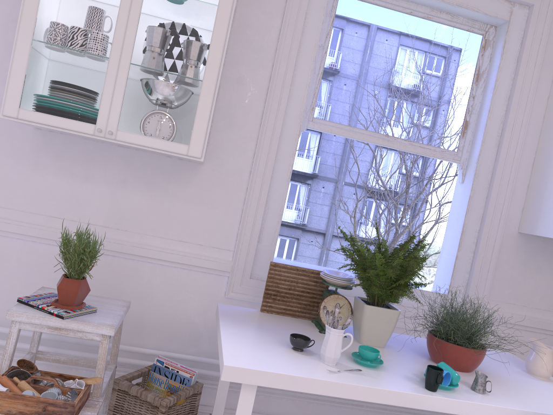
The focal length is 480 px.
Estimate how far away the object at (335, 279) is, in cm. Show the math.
Edge pixels: (319, 273), (355, 282)
True size ~ 16.3 cm
Size in the image = sqrt((355 - 319)**2 + (282 - 273)**2) = 37 px
Distance = focal length * true size / size in the image = 480 * 16.3 / 37 = 211.5 cm
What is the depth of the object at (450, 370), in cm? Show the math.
Edge pixels: (443, 361), (443, 385)
True size ~ 8.6 cm
Size in the image = 385 - 361 = 24 px
Distance = focal length * true size / size in the image = 480 * 8.6 / 24 = 172.0 cm
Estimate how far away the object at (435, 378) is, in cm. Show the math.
Edge pixels: (433, 365), (433, 391)
True size ~ 9.1 cm
Size in the image = 391 - 365 = 26 px
Distance = focal length * true size / size in the image = 480 * 9.1 / 26 = 168.0 cm
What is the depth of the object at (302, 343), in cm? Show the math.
Edge pixels: (290, 342), (314, 342)
True size ~ 9.0 cm
Size in the image = 314 - 290 = 24 px
Distance = focal length * true size / size in the image = 480 * 9.0 / 24 = 180.0 cm
